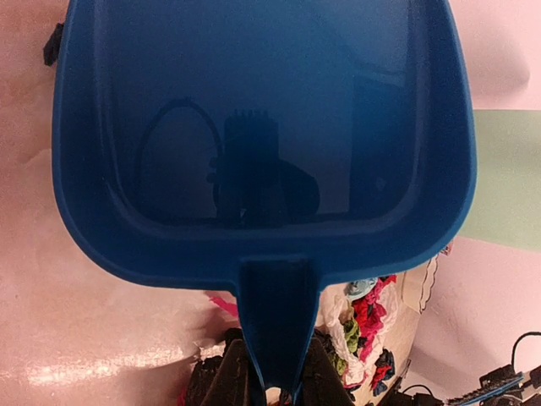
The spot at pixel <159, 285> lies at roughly 6.2 centimeters from the camera.
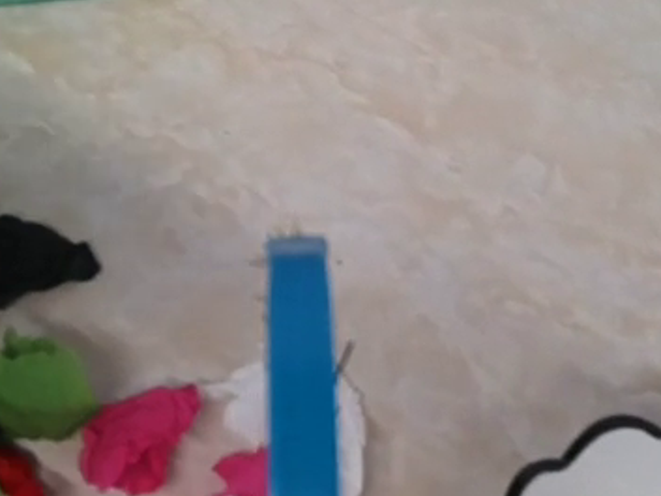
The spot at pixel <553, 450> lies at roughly 31.2 centimeters from the camera.
